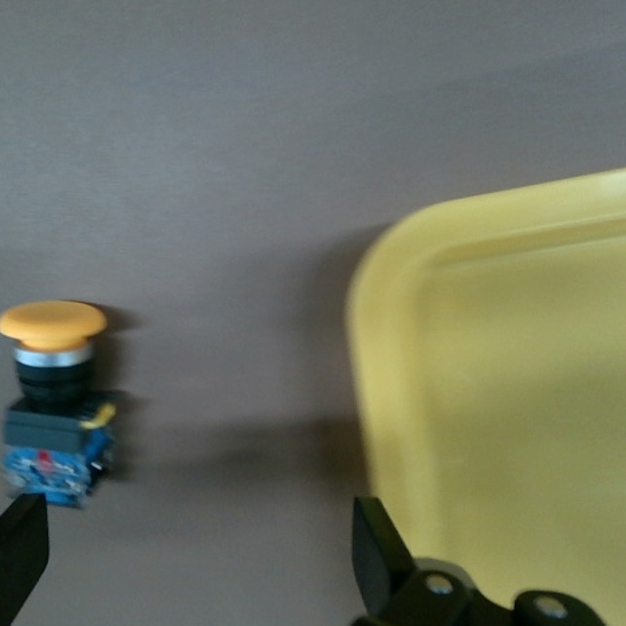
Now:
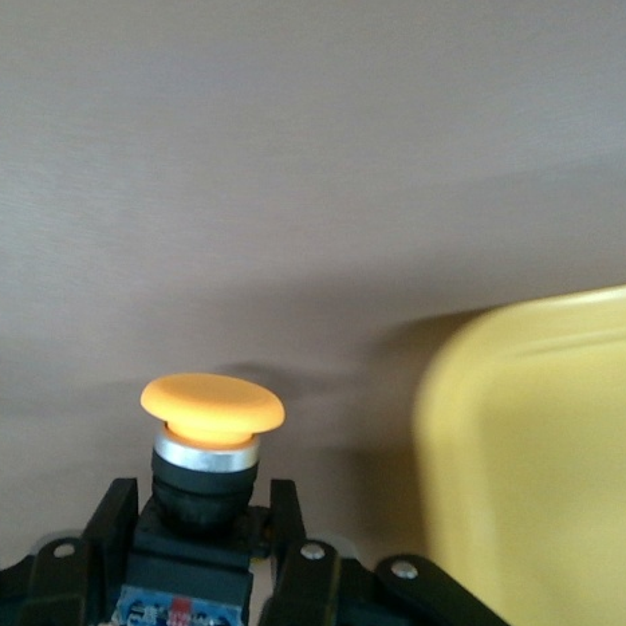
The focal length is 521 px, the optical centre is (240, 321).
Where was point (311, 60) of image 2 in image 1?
out of view
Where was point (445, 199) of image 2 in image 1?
[386, 112]
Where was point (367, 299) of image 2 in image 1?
[313, 210]
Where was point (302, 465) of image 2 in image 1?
[256, 363]
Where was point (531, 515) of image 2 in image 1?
[466, 412]
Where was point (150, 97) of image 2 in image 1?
[114, 25]
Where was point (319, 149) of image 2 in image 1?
[267, 68]
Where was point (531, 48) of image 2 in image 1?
out of view
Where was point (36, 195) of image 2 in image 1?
[19, 120]
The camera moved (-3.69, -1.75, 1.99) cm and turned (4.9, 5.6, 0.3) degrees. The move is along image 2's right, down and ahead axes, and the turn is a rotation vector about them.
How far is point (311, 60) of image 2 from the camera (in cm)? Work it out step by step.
Match in image 1: out of view, so can't triangulate
Depth by eye ≈ 17.7 cm
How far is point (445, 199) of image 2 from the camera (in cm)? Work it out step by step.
Match in image 1: (386, 112)
Lens distortion: small
Corrected for the turn = (386, 112) rotated by (-4.9, -5.6, -0.3) degrees = (328, 165)
Disparity in x = 328 - 445 = -117 px
Pixels from centre = 328 - 240 = 88 px
Depth = (focal length · move right - pixels from centre · move ahead) / disparity = (521 · (-3.69) - 88 · 1.99) / (-117) = (-1922.49 - 175.12) / (-117) = -2097.61 / (-117) = 17.9 cm
